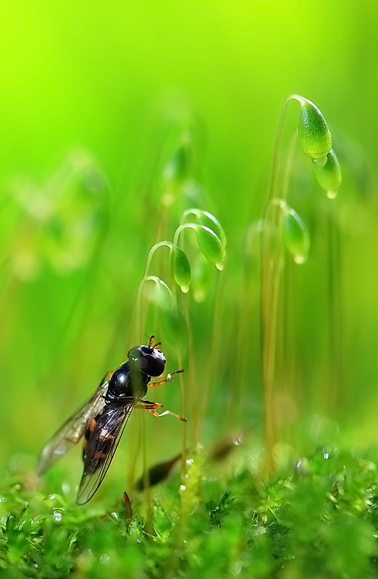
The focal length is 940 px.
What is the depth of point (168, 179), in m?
0.051
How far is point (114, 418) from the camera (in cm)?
4.4
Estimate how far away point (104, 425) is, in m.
0.044
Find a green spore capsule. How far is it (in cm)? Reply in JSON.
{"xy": [313, 129], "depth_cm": 4.3}
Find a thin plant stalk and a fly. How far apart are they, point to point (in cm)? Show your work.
Thin plant stalk: at (272, 295), depth ≈ 5.2 cm
Fly: at (108, 417), depth ≈ 4.4 cm
Difference in the image plane ≈ 1.0 cm
Depth difference = 5.2 - 4.4 = 0.8 cm
Straight-line distance = sqrt(difference in the image plane^2 + depth difference^2) = sqrt(1.0^2 + 0.8^2) = 1.3 cm
